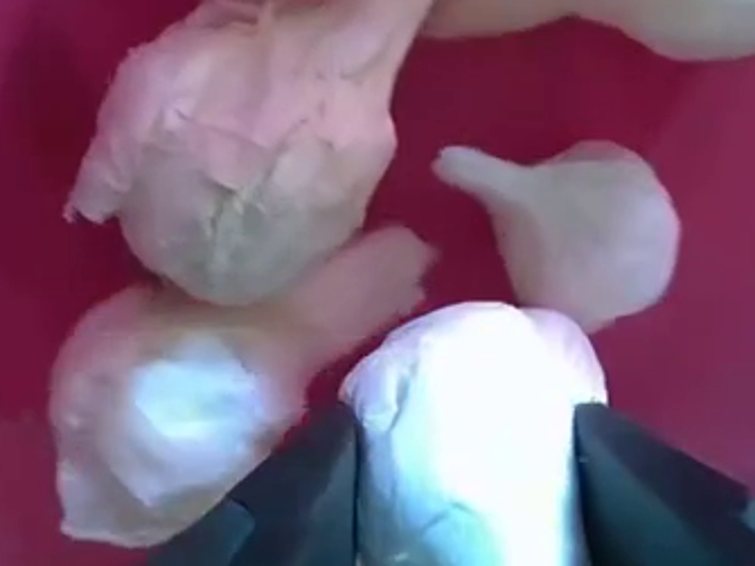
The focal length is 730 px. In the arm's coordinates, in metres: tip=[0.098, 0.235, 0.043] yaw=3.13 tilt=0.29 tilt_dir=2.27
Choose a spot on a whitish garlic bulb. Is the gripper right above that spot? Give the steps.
Whitish garlic bulb: at (481, 513)
Spot straight below the gripper: (483, 434)
Gap right in the picture ≈ -0.007 m
Gap up in the picture ≈ 0.009 m (as if seen from straight overhead; perspective puts the point's pixel below the landing spot)
Picture right, in the arm's axes = (cos(yaw), sin(yaw)) = (cos(3.13), sin(3.13)) = (-1.000, 0.012)
Picture up, in the arm's axes = (-sin(yaw), cos(yaw)) = (-0.012, -1.000)
Move = gap right * picture right + gap up * picture up = -0.007 * (-1.000, 0.012) + 0.009 * (-0.012, -1.000) = (0.007, -0.009) m
Goal = tip + move = (0.098, 0.235) + (0.007, -0.009) = (0.105, 0.226) m
Distance to move = sqrt(0.007^2 + (-0.009)^2) = 0.011 m
Lined up (within 0.02 m)? 0.011 < 0.02, so yes
